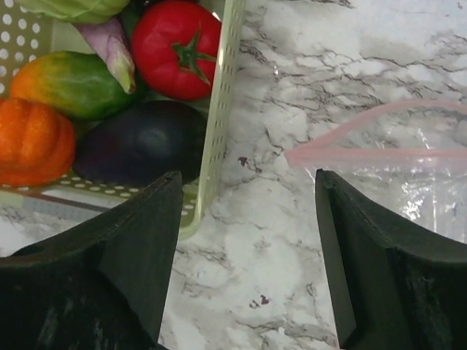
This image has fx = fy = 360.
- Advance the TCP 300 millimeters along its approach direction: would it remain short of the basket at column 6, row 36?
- no
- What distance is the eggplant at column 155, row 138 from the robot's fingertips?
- 5.8 inches
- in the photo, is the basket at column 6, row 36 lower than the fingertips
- no
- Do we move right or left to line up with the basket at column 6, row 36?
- left
